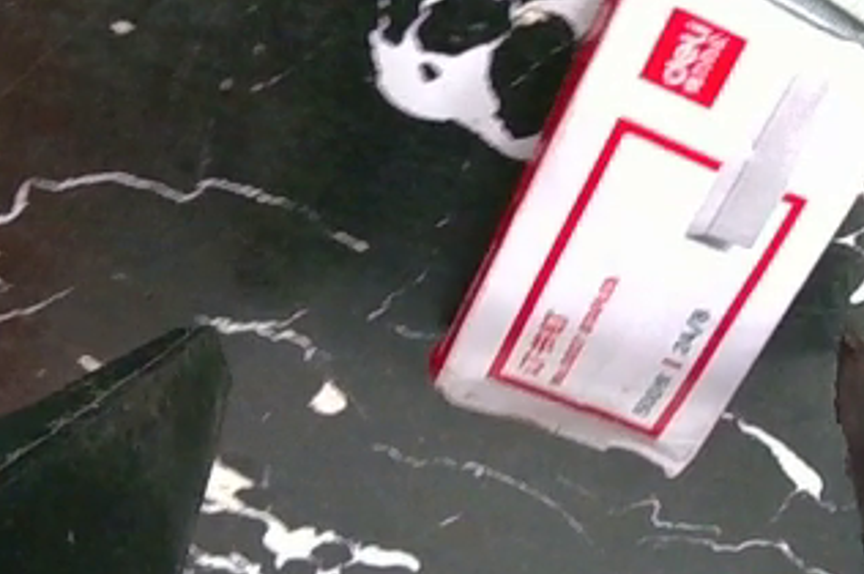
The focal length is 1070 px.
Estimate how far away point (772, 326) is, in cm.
14.4
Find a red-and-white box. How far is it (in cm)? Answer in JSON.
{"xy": [717, 135], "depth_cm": 13.2}
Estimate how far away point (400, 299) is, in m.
0.159
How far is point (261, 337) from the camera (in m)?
0.164
